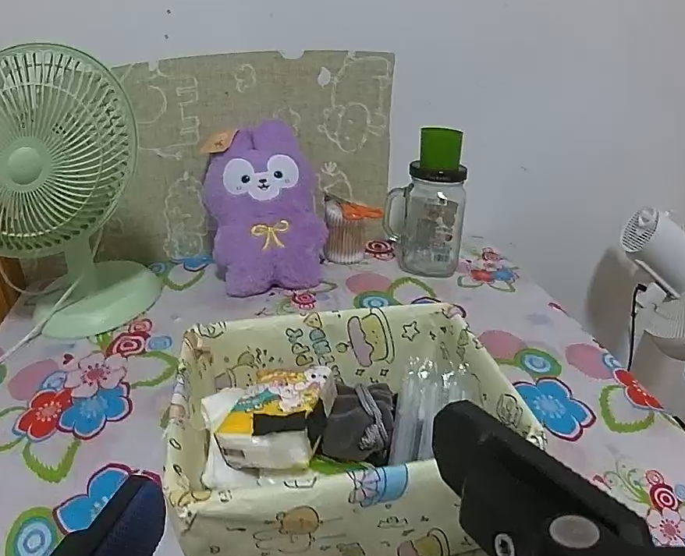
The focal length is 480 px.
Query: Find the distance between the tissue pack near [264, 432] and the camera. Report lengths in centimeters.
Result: 23.3 cm
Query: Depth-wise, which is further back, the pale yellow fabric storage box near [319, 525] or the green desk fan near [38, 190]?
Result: the green desk fan
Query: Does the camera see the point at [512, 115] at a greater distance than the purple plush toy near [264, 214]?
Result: yes
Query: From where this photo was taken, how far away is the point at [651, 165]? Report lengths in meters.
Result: 0.780 m
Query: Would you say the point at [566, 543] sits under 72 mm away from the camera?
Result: yes
